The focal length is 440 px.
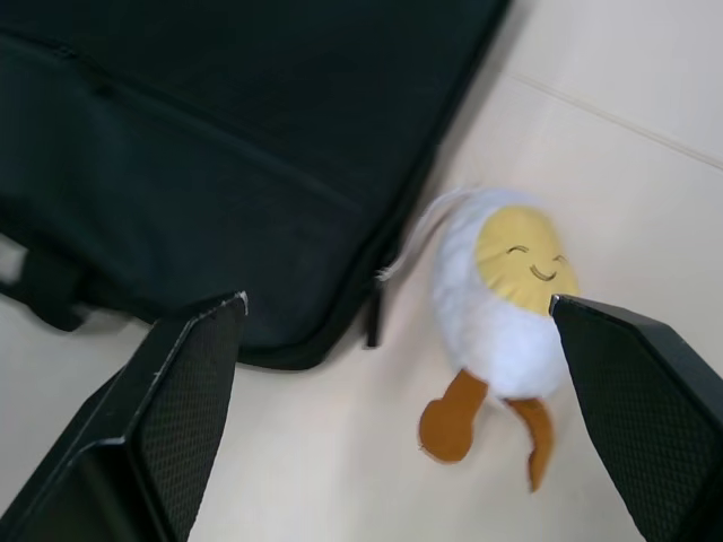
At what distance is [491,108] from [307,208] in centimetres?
15.2

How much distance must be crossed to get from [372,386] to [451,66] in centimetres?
17.1

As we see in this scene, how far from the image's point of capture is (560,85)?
0.925 ft

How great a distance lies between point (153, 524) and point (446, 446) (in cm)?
11.1

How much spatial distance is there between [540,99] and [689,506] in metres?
0.27

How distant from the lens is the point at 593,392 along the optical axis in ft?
0.28

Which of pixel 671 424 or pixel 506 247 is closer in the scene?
pixel 671 424

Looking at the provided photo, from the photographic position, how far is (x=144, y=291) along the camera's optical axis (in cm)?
17.5

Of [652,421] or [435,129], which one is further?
[435,129]

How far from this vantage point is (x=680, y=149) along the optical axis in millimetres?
257

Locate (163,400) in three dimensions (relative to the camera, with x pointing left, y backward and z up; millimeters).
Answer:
(28, -62, -19)

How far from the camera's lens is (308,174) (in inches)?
7.71

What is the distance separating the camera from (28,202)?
190mm

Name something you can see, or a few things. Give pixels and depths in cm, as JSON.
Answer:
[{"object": "white plush egg", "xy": [503, 294], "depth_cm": 17.0}]

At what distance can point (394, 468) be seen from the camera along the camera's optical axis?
179 mm

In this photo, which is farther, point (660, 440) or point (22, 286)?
point (22, 286)

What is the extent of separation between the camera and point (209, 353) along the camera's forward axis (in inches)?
3.14

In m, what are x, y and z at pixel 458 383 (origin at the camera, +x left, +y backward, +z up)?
(-0.037, -0.166, -0.043)
